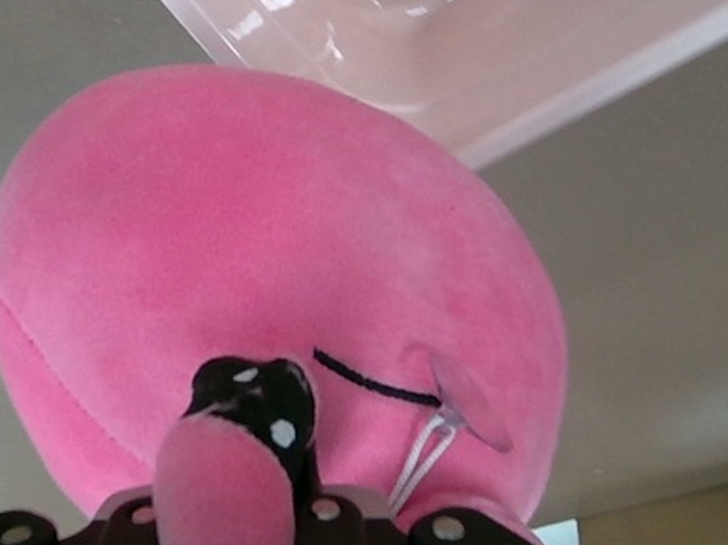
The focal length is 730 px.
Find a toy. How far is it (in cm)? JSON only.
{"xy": [247, 224], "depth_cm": 16.1}
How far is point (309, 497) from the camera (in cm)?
12.3
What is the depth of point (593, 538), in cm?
62.9
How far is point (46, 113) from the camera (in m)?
0.504
